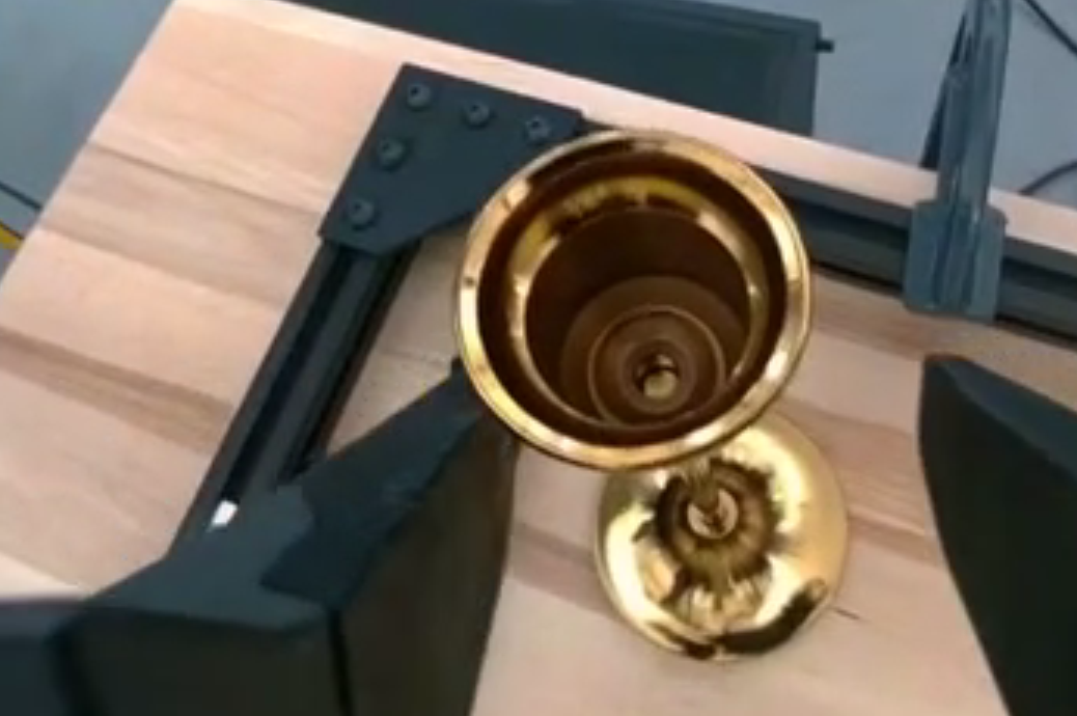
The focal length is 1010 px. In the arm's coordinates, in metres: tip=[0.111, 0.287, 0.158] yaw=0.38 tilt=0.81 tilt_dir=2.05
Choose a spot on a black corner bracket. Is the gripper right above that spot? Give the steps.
Black corner bracket: pixel (446, 147)
Where the gripper would land: (727, 409)
Error right in the image ≈ -0.081 m
Error up in the image ≈ 0.125 m
Image right, in the arm's axes = (cos(yaw), sin(yaw)) = (cos(0.38), sin(0.38)) = (0.929, 0.371)
Image up, in the arm's axes = (-sin(yaw), cos(yaw)) = (-0.371, 0.929)
Move = error right × image right + error up × image up = -0.081 × (0.929, 0.371) + 0.125 × (-0.371, 0.929) = (-0.122, 0.086) m
Goal = tip + move = (0.111, 0.287) + (-0.122, 0.086) = (-0.011, 0.373) m
Distance to move = √((-0.122)² + 0.086²) = 0.149 m
Lined up (within 0.02 m)? 0.149 ≥ 0.02, so no
